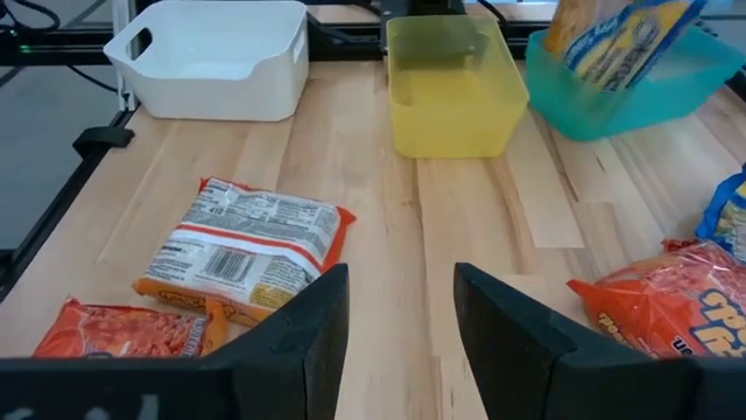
forward gap from the fingertips along the gripper's axis to the orange-red packet near x=97, y=330: 0.096 m.
vertical end effector jog to the orange-red packet near x=97, y=330 in wrist frame: 0.095 m down.
